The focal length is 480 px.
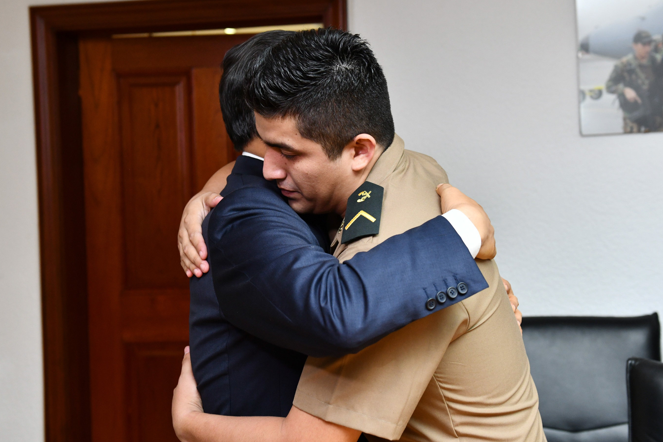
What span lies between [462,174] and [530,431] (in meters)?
1.19

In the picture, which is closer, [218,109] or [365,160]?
[365,160]

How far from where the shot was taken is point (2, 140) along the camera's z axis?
2.08 m

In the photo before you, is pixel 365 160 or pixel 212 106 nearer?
pixel 365 160

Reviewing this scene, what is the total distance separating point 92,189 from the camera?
7.29ft

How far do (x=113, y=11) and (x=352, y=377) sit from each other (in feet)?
6.42

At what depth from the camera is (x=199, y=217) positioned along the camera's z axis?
1149 millimetres

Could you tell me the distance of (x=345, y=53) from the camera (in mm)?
843

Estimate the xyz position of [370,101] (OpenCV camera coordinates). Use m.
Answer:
(0.07, -0.22, 0.88)

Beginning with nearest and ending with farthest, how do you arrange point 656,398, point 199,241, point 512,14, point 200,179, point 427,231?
1. point 427,231
2. point 199,241
3. point 656,398
4. point 512,14
5. point 200,179

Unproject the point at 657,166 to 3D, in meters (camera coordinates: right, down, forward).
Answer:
(1.24, -0.21, 1.81)

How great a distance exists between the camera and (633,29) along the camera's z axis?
178cm

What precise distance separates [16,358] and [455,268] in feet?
7.10

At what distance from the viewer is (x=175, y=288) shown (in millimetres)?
2177

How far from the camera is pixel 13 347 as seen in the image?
2.10 metres

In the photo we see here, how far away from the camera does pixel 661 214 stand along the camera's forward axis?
1.82 metres

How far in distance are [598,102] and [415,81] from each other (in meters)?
0.69

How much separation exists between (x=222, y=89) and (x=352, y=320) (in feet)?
2.25

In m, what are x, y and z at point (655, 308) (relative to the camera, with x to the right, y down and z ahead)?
(1.26, 0.34, 1.84)

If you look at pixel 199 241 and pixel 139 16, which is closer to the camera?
pixel 199 241

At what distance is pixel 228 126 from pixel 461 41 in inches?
46.2

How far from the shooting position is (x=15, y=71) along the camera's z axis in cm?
207

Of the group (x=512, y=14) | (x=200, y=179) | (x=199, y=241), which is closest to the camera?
(x=199, y=241)
